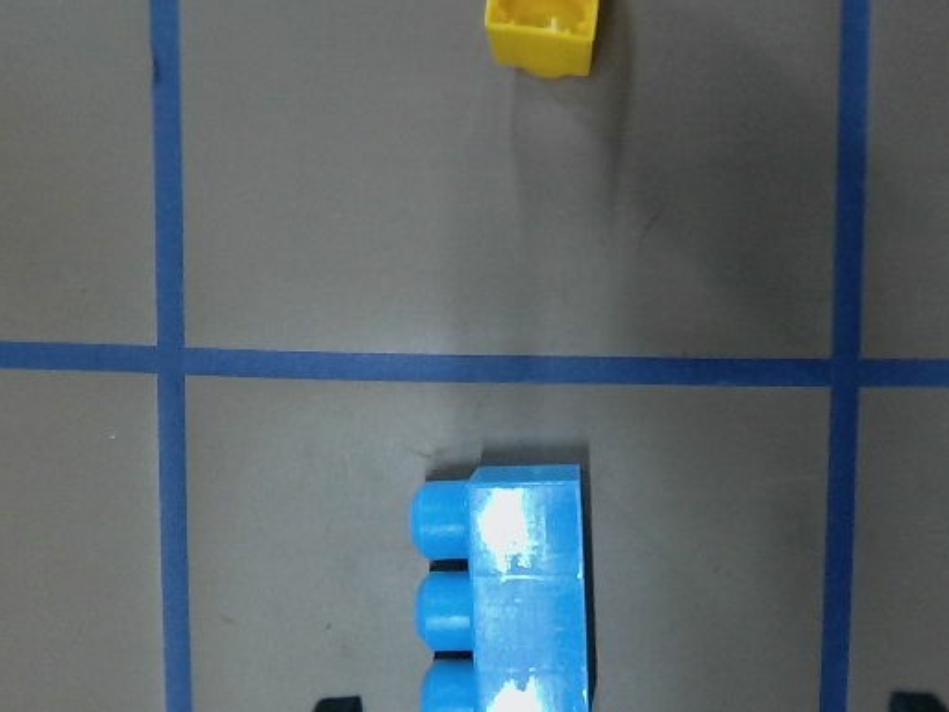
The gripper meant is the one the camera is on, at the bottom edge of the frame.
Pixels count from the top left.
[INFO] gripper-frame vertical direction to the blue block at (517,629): down
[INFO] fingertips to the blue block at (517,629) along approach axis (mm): 115
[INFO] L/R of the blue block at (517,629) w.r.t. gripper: left
